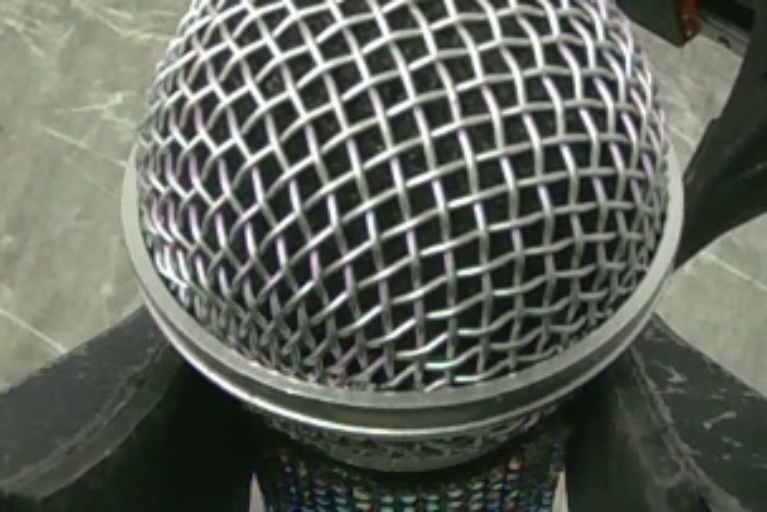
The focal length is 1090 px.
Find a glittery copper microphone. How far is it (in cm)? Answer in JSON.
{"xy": [404, 218], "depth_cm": 8.5}
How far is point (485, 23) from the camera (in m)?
0.091
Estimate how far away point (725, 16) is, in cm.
39.4
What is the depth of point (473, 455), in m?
0.079
